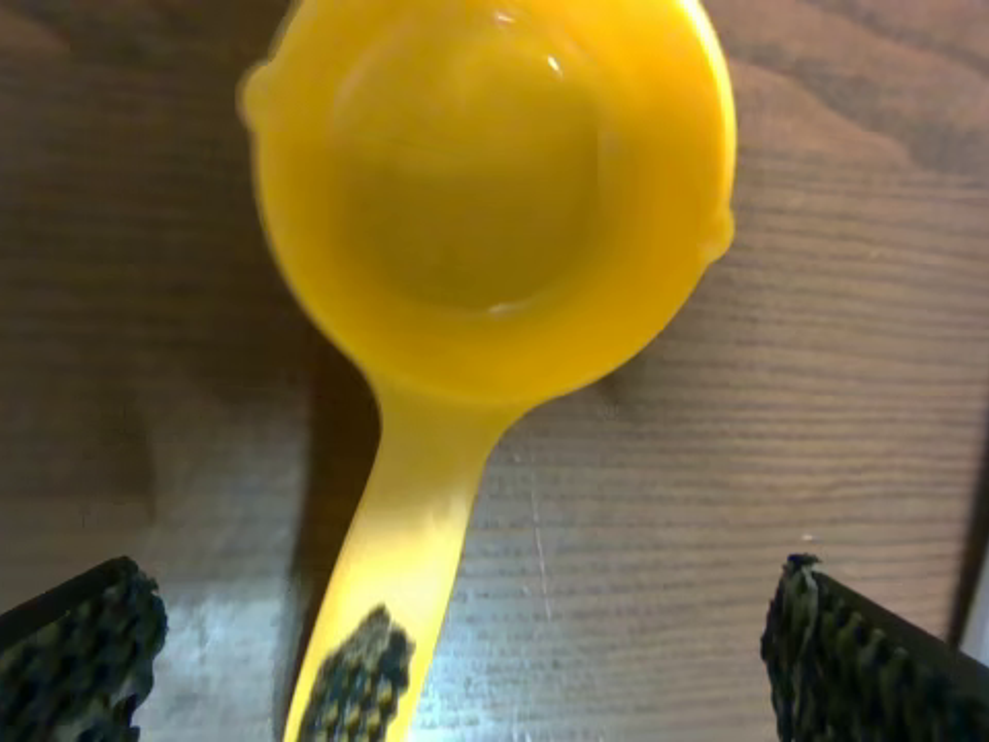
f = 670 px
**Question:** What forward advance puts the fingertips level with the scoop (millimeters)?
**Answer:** approximately 49 millimeters

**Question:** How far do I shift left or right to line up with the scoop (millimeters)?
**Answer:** right by 5 millimeters

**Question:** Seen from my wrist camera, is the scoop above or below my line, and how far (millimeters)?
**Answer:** up by 57 millimeters

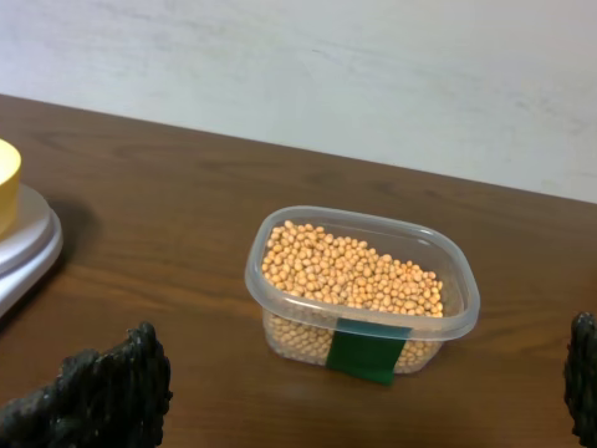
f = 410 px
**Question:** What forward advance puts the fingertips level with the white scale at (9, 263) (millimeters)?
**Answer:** approximately 157 millimeters

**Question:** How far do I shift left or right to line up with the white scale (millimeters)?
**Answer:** left by 233 millimeters

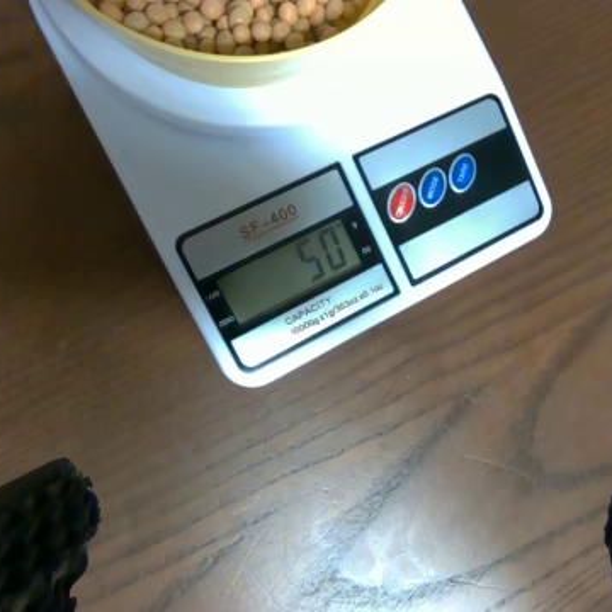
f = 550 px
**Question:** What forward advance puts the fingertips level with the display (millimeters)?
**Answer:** approximately 117 millimeters

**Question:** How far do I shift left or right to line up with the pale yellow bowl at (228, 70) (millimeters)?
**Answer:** left by 38 millimeters

